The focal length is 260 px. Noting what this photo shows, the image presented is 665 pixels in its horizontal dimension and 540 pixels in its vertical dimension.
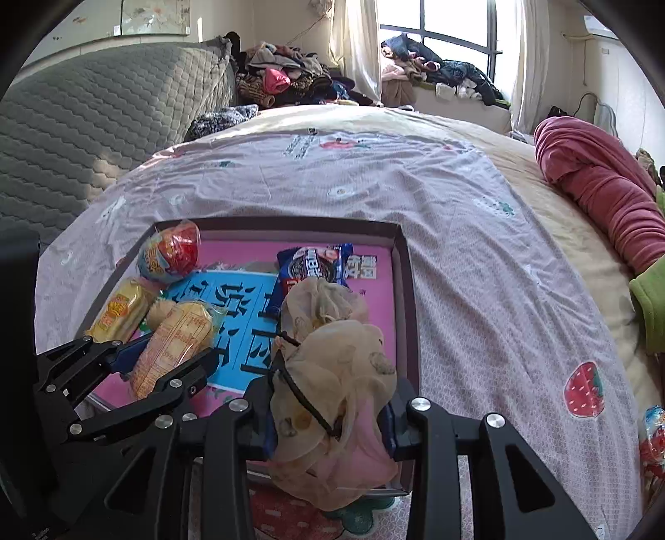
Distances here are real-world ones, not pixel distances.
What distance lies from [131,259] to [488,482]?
0.351m

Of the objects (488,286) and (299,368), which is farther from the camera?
(488,286)

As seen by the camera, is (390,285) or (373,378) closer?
(373,378)

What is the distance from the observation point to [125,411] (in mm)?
76

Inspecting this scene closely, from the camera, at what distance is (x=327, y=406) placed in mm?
85

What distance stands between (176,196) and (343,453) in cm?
44.9

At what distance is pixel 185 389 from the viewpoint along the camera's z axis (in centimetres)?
11.0

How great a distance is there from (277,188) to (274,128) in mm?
572

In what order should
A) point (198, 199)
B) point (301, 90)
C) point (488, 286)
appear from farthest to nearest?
point (301, 90) > point (198, 199) > point (488, 286)

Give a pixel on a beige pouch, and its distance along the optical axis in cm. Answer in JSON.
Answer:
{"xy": [332, 374], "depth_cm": 9.0}

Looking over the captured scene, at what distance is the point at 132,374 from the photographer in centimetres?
12.1

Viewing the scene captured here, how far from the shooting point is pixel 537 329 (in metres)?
0.180

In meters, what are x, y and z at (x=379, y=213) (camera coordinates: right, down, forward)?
(0.059, -0.092, 0.292)

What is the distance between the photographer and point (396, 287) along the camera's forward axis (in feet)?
0.709

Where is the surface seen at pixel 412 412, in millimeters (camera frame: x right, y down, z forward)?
(28, 41, 76)

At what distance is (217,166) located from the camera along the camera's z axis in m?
0.439

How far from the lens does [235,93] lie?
1117mm

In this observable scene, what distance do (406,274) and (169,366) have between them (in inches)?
7.36
